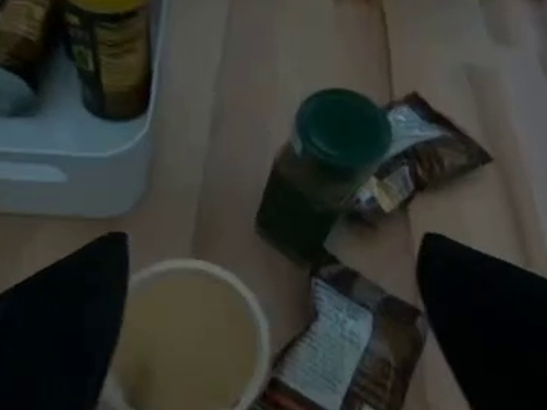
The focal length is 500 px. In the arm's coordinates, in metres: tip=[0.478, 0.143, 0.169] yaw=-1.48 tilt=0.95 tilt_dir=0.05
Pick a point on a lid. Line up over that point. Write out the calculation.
Lid: at (186, 343)
Spot straight below the gripper: (251, 336)
Offset right in the picture: about -0.022 m
Offset up in the picture: about -0.003 m
Picture right, in the arm's axes = (cos(yaw), sin(yaw)) = (cos(-1.48), sin(-1.48)) = (0.091, -0.996)
Picture up, in the arm's axes = (-sin(yaw), cos(yaw)) = (0.996, 0.091)
Move = offset right * picture right + offset up * picture up = -0.022 * (0.091, -0.996) + (-0.003) * (0.996, 0.091) = (-0.005, 0.022) m
Target = tip + move = (0.478, 0.143) + (-0.005, 0.022) = (0.473, 0.165) m
Distance to move = sqrt((-0.005)^2 + 0.022^2) = 0.023 m
Lined up already (within 0.02 m)? 0.023 >= 0.02, so no
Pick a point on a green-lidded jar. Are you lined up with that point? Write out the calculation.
Green-lidded jar: at (309, 179)
Spot straight below the gripper: (251, 336)
Offset right in the picture: about 0.030 m
Offset up in the picture: about 0.079 m
Picture right, in the arm's axes = (cos(yaw), sin(yaw)) = (cos(-1.48), sin(-1.48)) = (0.091, -0.996)
Picture up, in the arm's axes = (-sin(yaw), cos(yaw)) = (0.996, 0.091)
Move = offset right * picture right + offset up * picture up = 0.030 * (0.091, -0.996) + 0.079 * (0.996, 0.091) = (0.081, -0.023) m
Target = tip + move = (0.478, 0.143) + (0.081, -0.023) = (0.559, 0.120) m
Distance to move = sqrt(0.081^2 + (-0.023)^2) = 0.084 m
Lined up (within 0.02 m)? 0.084 >= 0.02, so no
